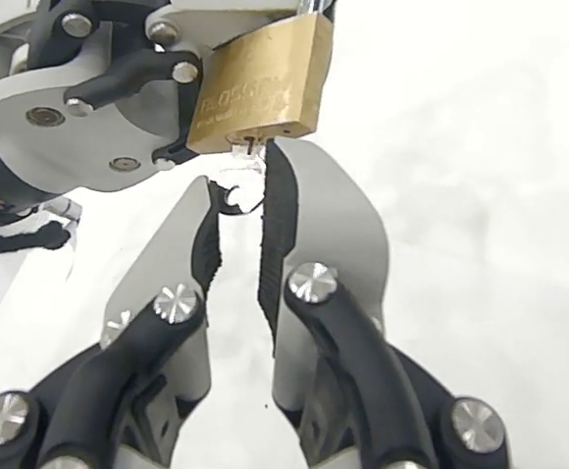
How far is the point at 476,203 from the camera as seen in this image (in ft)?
0.881

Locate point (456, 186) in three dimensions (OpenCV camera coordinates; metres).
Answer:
(0.098, -0.028, 0.277)

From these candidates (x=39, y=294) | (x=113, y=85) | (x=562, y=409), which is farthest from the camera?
(x=39, y=294)

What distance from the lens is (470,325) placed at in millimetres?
251

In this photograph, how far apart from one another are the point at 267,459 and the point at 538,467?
0.135m

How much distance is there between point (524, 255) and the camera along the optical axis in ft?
0.816

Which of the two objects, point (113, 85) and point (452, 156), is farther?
point (452, 156)

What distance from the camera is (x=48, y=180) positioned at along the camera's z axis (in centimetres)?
18.1

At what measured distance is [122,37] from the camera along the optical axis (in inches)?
5.73

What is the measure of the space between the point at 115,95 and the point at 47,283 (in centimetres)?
37.4

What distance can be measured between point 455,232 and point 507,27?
134 mm

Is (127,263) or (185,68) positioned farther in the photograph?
(127,263)

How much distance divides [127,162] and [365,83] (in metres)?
0.211

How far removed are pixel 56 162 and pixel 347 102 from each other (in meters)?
0.222

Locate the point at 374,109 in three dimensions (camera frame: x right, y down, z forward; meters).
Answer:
(0.063, -0.086, 0.322)

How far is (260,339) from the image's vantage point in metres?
0.311

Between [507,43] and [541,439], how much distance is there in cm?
21.5

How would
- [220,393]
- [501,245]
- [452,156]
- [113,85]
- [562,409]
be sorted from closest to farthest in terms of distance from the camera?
[113,85] < [562,409] < [501,245] < [452,156] < [220,393]

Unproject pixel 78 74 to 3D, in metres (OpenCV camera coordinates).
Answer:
(-0.065, -0.052, 0.140)

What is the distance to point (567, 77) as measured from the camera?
0.864 feet

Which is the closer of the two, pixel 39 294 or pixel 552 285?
pixel 552 285

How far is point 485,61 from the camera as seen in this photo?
0.292 metres

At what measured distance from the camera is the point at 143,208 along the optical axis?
0.416 metres
